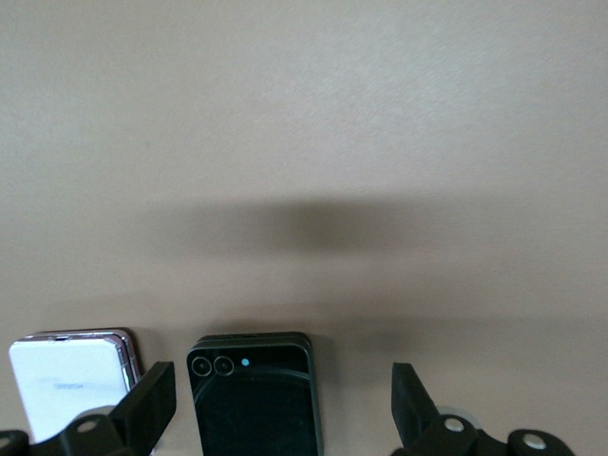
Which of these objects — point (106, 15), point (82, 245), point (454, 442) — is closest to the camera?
point (454, 442)

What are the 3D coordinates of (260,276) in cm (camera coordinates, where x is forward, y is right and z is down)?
(20.9, -2.6, 2.5)

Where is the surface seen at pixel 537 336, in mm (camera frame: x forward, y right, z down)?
(197, 124, 56)

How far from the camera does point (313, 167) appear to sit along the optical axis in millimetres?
192

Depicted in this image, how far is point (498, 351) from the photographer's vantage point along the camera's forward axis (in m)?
0.201

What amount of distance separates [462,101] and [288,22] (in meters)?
0.093

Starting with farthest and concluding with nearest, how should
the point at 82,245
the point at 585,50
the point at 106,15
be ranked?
the point at 82,245, the point at 106,15, the point at 585,50

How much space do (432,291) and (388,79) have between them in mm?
112

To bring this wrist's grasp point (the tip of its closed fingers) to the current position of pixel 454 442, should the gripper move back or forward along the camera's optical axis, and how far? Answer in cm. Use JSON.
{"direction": "back", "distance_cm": 6.8}

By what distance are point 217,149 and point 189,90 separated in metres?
0.033

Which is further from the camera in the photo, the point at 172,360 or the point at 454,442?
the point at 172,360

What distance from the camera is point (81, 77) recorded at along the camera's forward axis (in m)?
0.195

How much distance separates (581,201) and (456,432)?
14.3 centimetres

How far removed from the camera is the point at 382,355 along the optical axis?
21.0 cm

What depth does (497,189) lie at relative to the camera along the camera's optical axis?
0.603 ft

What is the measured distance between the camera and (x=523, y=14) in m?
0.167

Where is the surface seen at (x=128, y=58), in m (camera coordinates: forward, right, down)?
(0.190, -0.093, -0.091)

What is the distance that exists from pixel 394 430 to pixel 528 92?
198 mm

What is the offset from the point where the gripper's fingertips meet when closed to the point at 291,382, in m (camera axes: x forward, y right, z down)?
(0.039, 0.002, 0.021)

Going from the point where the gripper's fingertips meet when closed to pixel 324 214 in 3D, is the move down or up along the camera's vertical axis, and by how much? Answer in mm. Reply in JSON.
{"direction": "up", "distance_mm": 72}

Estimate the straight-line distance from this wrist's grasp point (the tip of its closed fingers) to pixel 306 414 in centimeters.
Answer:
6.0

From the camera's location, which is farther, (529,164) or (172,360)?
(172,360)

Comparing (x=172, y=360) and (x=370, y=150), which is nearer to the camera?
(x=370, y=150)

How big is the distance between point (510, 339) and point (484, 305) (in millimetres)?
25

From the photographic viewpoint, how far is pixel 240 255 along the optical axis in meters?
0.207

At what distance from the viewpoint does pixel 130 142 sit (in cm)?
20.0

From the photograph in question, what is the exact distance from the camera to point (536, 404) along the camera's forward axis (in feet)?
0.671
